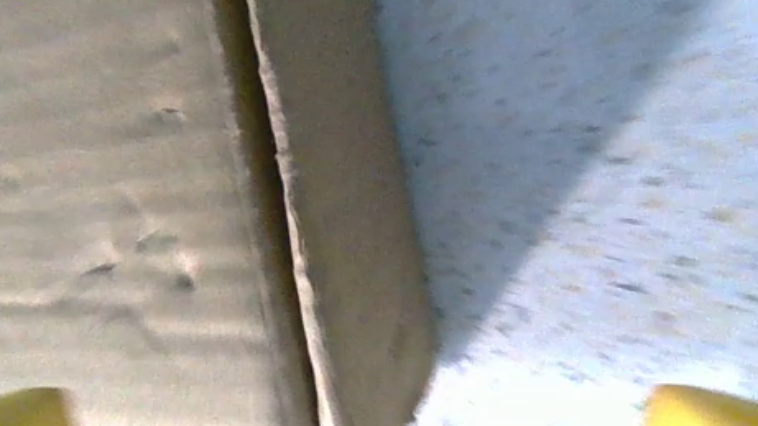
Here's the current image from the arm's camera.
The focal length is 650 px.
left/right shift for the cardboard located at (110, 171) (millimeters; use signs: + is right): -44
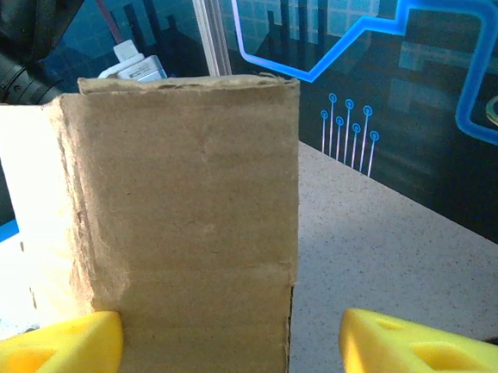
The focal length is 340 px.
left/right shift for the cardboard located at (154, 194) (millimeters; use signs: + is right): -18
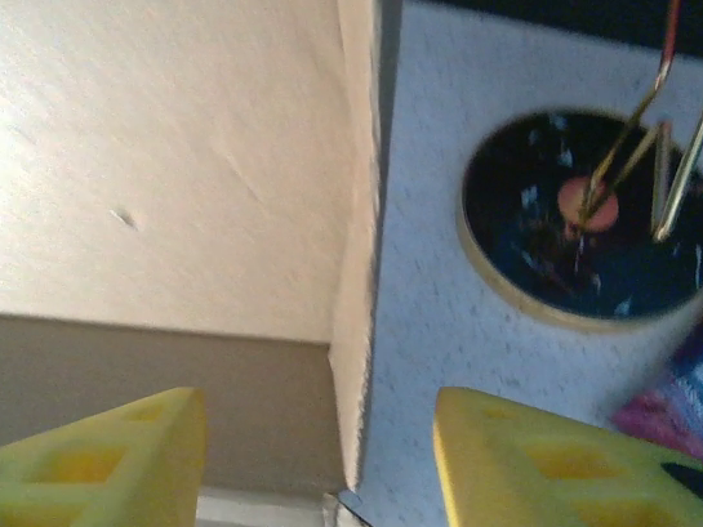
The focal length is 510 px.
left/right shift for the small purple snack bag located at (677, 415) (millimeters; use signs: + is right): +179
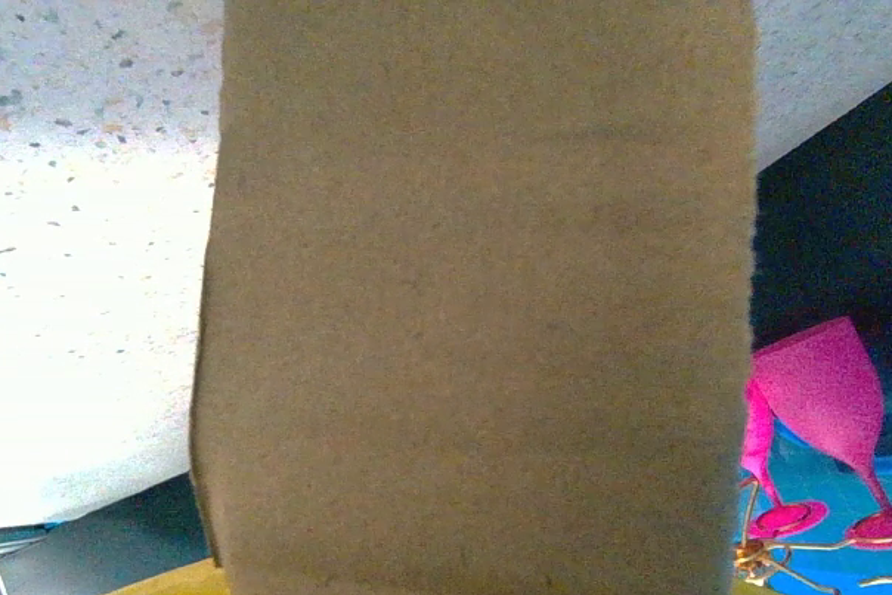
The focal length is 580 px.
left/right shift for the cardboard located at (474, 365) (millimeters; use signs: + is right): +2
